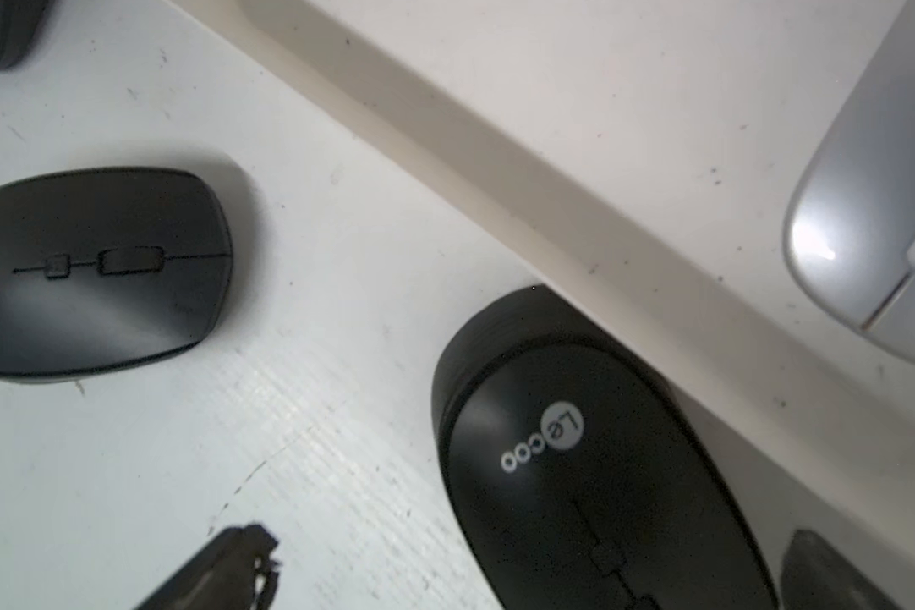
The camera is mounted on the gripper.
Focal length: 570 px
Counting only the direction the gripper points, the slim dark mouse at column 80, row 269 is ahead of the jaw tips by 7.5 cm.
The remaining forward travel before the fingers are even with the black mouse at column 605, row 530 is 2.0 cm.
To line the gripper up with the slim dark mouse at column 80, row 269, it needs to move 12.0 cm left.
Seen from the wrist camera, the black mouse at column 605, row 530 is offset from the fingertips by 2.1 cm right.
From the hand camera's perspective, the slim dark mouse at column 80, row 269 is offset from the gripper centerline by 0.9 cm up.
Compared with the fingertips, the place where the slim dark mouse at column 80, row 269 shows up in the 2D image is higher.
